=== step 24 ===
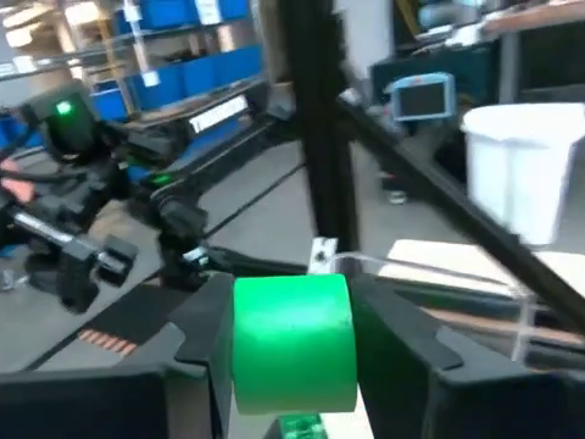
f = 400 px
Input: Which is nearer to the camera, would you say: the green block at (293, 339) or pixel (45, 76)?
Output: green block at (293, 339)
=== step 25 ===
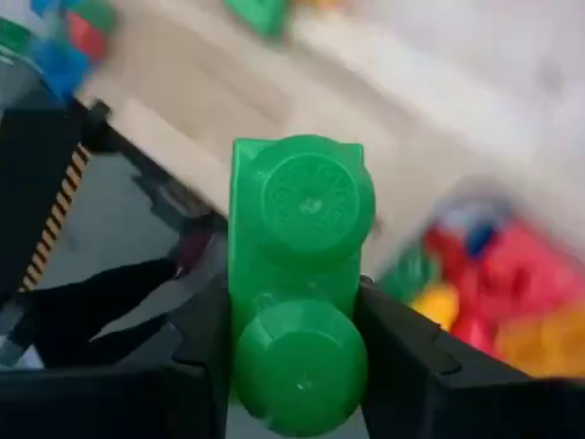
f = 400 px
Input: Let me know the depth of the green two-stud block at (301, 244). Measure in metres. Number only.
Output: 0.076
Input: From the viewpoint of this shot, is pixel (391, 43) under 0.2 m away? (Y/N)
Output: N
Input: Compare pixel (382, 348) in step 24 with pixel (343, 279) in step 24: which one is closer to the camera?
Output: pixel (382, 348) in step 24
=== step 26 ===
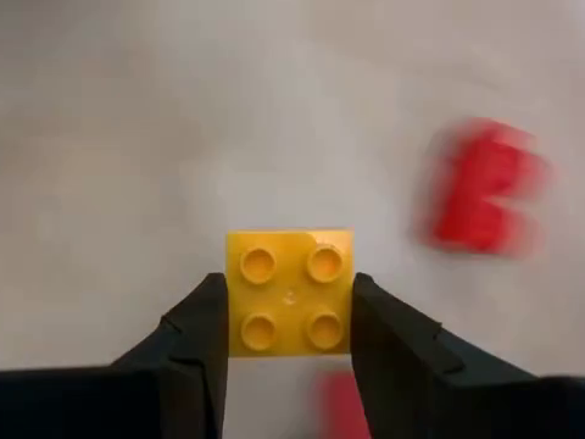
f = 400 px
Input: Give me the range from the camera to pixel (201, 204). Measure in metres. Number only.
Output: 0.222
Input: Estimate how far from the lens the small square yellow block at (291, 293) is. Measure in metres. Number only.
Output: 0.097
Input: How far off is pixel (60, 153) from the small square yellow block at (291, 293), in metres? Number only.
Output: 0.199
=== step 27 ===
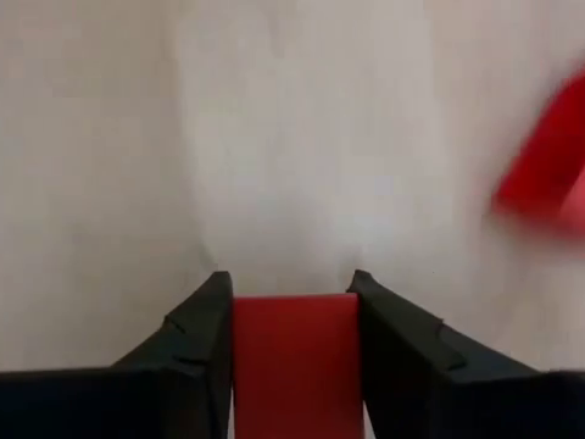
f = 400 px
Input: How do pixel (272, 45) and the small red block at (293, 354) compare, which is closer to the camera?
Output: small red block at (293, 354)
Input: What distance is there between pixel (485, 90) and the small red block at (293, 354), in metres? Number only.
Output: 0.126
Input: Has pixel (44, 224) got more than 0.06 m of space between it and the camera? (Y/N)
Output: Y
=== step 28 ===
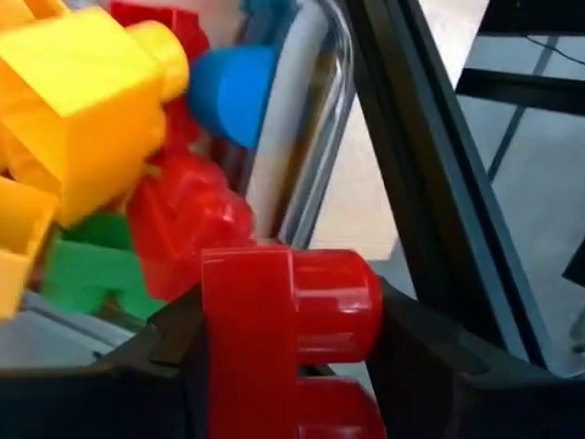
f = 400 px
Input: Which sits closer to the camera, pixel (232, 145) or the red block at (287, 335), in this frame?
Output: red block at (287, 335)
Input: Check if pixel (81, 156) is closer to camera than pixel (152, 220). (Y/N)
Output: Y
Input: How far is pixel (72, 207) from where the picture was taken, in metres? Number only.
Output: 0.124
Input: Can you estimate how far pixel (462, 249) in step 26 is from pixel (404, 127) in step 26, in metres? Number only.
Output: 0.074
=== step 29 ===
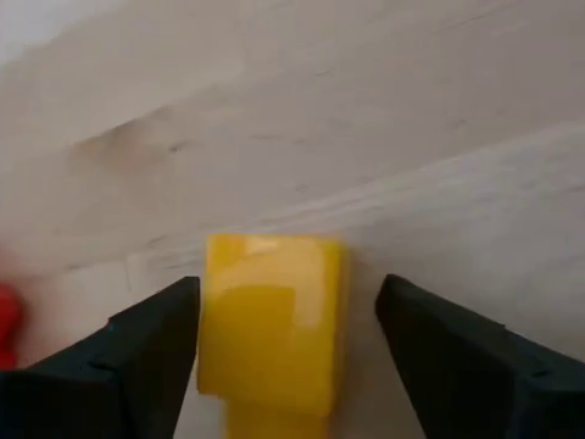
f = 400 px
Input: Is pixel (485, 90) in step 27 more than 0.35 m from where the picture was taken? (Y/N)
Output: N
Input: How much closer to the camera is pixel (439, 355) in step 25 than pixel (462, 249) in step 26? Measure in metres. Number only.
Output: 0.153
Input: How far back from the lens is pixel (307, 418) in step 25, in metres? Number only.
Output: 0.075
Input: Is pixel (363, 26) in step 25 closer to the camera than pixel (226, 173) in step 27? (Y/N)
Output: N
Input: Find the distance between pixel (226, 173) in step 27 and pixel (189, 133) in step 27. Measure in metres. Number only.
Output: 0.020
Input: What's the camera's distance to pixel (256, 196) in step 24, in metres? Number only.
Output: 3.076
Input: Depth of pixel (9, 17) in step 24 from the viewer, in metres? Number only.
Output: 2.456
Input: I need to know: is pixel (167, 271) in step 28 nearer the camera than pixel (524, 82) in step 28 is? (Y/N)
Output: Y
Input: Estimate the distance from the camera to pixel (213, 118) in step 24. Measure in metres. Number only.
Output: 0.544
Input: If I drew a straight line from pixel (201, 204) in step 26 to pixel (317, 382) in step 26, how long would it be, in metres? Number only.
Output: 0.115
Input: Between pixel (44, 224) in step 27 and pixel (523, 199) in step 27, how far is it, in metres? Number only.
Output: 0.164
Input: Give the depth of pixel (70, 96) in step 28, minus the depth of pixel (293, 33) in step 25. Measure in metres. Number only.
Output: -0.268
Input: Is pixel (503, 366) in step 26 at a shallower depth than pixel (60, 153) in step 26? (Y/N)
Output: Y
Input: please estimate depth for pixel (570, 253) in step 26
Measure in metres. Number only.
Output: 0.219
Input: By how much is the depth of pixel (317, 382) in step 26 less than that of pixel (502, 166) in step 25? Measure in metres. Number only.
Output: 0.126
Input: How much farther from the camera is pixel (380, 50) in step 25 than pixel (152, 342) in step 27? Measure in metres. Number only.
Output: 0.282
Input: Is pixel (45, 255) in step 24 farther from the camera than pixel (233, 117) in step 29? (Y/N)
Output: Y
